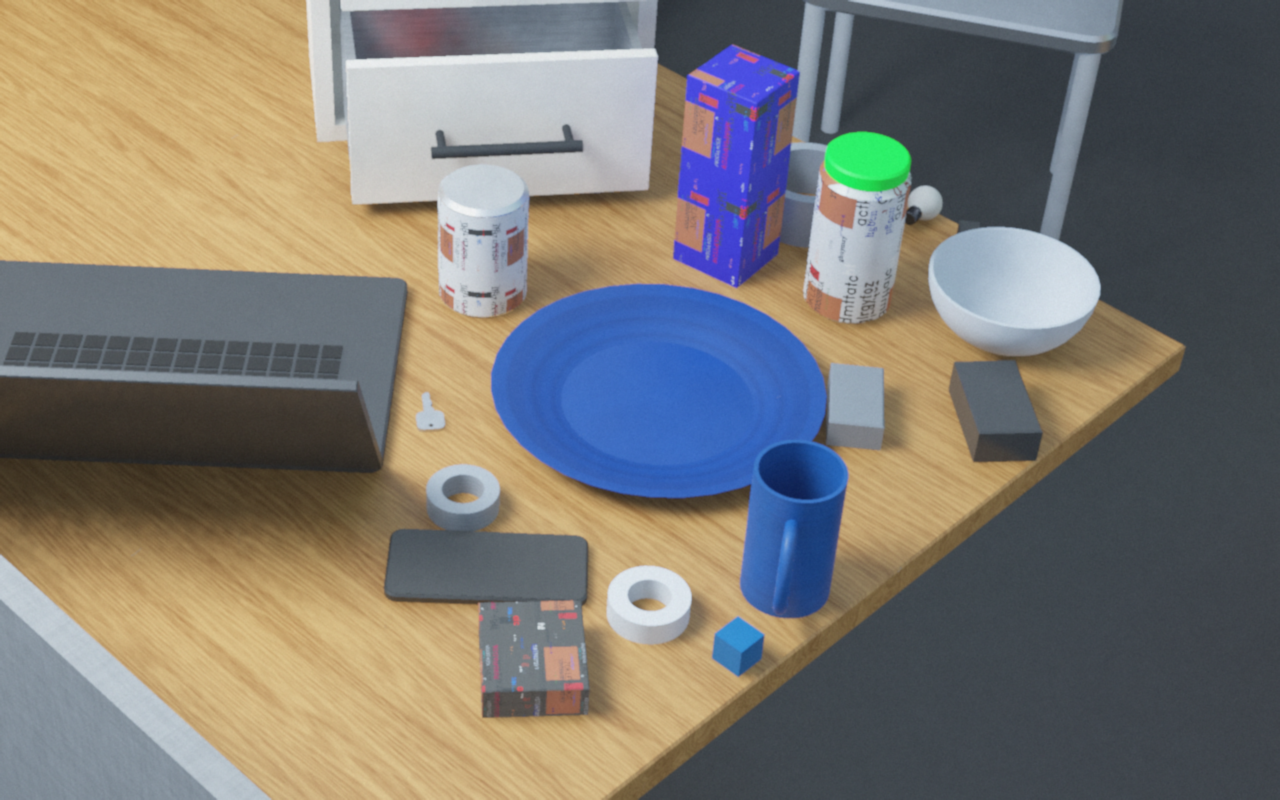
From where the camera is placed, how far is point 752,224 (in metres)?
1.738

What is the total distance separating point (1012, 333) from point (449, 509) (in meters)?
0.486

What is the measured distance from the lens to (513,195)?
166.3 centimetres

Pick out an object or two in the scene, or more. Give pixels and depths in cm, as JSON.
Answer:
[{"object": "block", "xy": [855, 406], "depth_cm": 161.2}]

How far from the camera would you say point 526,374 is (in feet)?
5.378

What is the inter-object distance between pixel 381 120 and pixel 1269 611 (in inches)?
55.00

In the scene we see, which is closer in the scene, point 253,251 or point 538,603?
point 538,603

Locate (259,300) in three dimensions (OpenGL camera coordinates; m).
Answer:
(-0.316, 0.083, -1.697)

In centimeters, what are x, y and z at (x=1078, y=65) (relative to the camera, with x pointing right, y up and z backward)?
(59.6, 45.5, -277.7)

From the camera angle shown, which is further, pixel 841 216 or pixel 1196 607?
pixel 1196 607

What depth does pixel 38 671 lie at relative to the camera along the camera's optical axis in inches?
46.43

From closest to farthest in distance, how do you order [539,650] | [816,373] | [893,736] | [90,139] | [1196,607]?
1. [539,650]
2. [816,373]
3. [90,139]
4. [893,736]
5. [1196,607]

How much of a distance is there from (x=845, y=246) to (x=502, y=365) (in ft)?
0.983

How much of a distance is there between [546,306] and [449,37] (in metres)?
0.334

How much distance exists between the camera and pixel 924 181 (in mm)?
3282

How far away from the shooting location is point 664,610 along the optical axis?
1437 mm

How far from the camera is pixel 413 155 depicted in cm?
177.8

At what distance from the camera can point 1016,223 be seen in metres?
3.204
